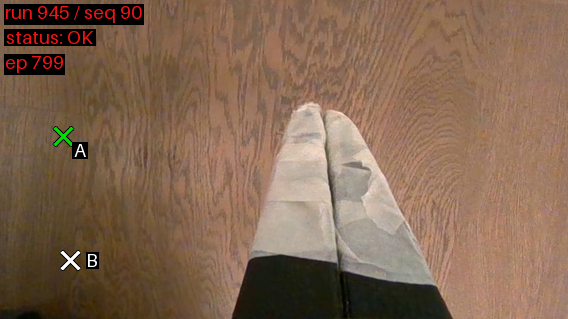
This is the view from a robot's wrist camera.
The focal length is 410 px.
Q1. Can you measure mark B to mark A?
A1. 16.6cm.

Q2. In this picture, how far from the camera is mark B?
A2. 55.5cm.

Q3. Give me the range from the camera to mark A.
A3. 53.5cm.

